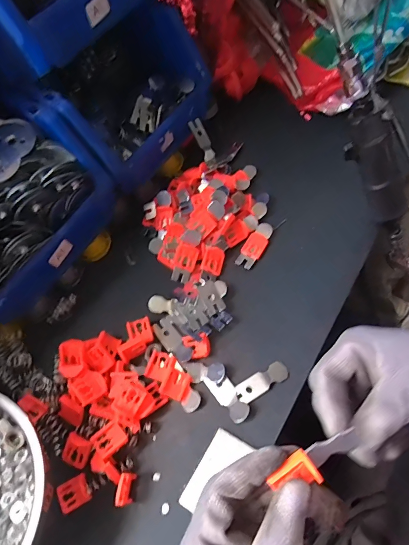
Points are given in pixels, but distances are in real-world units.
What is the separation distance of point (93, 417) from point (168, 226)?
241mm

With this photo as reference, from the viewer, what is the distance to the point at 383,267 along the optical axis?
53.1 cm

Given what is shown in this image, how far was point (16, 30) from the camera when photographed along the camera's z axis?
1.145ft

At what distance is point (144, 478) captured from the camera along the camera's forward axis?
345 millimetres

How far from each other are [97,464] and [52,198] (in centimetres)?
27.4

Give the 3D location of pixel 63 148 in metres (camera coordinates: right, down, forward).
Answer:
(-0.154, -0.134, 0.417)

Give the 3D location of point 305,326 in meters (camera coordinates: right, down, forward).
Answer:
(0.114, 0.061, 0.407)

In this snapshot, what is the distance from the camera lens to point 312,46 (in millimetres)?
584

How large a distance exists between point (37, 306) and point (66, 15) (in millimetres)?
305

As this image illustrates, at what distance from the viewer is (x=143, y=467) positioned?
351 millimetres

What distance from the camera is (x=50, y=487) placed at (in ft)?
1.101

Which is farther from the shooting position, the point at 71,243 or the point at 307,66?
the point at 307,66

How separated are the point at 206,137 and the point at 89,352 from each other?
0.339m

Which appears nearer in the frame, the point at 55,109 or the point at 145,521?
the point at 145,521

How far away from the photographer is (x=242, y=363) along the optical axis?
15.33 inches

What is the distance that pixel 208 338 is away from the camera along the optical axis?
40.2cm

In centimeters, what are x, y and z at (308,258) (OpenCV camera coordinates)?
(12.8, -1.7, 44.7)

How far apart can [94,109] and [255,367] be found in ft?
1.320

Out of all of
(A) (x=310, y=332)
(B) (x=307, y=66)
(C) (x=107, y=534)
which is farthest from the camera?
(B) (x=307, y=66)

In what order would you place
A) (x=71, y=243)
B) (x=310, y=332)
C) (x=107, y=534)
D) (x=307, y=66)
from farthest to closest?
(x=307, y=66) > (x=71, y=243) > (x=310, y=332) > (x=107, y=534)

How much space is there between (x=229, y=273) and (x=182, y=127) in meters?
0.221

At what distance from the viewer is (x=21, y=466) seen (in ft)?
1.040

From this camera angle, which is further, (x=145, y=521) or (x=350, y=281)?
(x=350, y=281)
